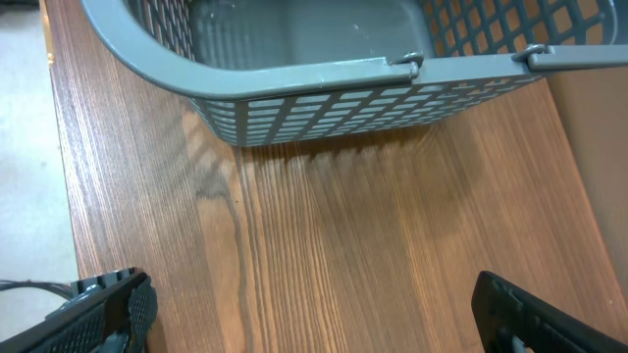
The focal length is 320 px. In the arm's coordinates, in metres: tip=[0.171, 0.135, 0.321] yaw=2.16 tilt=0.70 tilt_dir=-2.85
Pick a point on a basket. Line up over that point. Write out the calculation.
Basket: pixel (295, 70)
Spot straight below the gripper: (252, 254)
Gap right in the picture ≈ 0.003 m
Gap up in the picture ≈ 0.106 m
Picture right, in the arm's axes = (cos(yaw), sin(yaw)) = (cos(2.16), sin(2.16)) = (-0.556, 0.831)
Picture up, in the arm's axes = (-sin(yaw), cos(yaw)) = (-0.831, -0.556)
Move = gap right × picture right + gap up × picture up = 0.003 × (-0.556, 0.831) + 0.106 × (-0.831, -0.556) = (-0.090, -0.056) m
Target = tip + move = (0.171, 0.135) + (-0.090, -0.056) = (0.081, 0.079) m
Distance to move = √((-0.090)² + (-0.056)²) = 0.106 m
Already lined up (within 0.02 m)? 0.106 ≥ 0.02, so no
